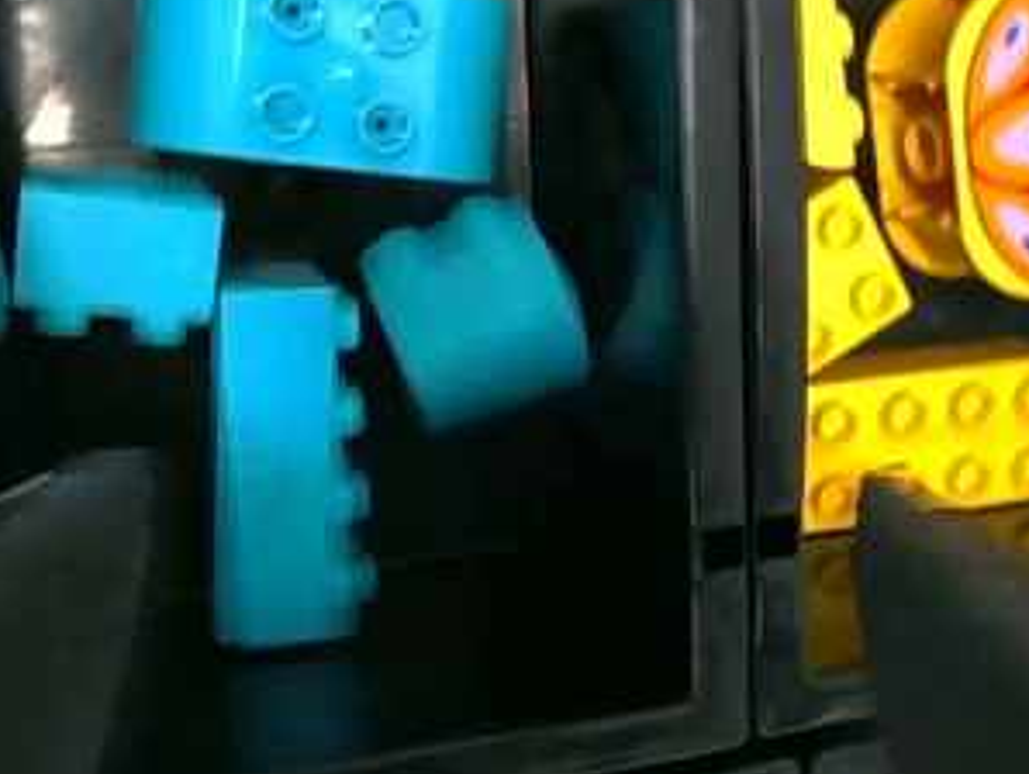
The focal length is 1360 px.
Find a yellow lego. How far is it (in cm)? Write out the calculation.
Location: (858, 295)
Opposite edges: (859, 184), (859, 343)
Size in the image = 343 - 184 = 159 px
Physical size ≈ 3.2 cm
Distance = focal length * physical size / size in the image = 1360 * 3.2 / 159 = 27.4 cm
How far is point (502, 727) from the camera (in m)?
0.208
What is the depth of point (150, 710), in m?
0.218
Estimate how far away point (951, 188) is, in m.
0.268
